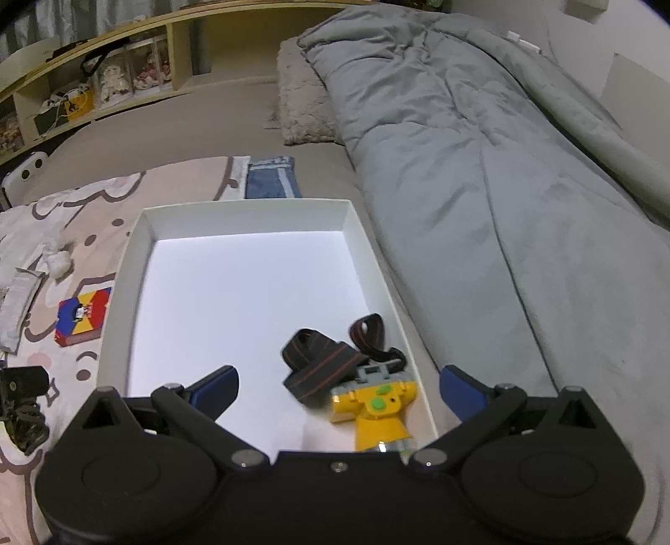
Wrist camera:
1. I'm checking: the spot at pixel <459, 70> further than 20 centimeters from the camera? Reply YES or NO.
YES
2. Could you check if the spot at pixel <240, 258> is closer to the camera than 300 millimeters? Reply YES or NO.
NO
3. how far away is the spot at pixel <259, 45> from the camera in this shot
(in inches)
34.2
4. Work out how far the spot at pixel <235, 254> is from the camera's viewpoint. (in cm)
36.0
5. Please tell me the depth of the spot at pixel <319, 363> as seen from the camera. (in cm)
22.9
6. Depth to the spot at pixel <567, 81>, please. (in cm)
41.7
